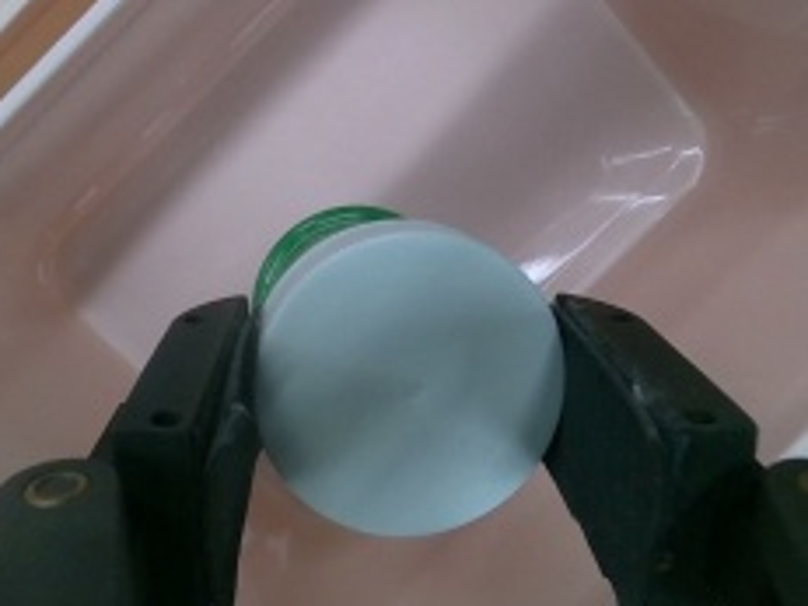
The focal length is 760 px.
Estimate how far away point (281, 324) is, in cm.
9.2
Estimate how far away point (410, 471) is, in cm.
9.6
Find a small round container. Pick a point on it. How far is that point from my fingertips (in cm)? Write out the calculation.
Where the fingertips would meet: at (393, 359), depth ≈ 11.4 cm
Small round container: at (404, 376), depth ≈ 9.4 cm
Forward = object depth − fingertip depth = 9.4 − 11.4 = -2.0 cm
Right of the fingertips ≈ 0.0 cm
Down from the fingertips ≈ 0.1 cm
Distance = √(forward² + right² + down²) = √((-2.0)² + 0.0² + 0.1²) = 2.0 cm
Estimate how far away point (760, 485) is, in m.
0.07
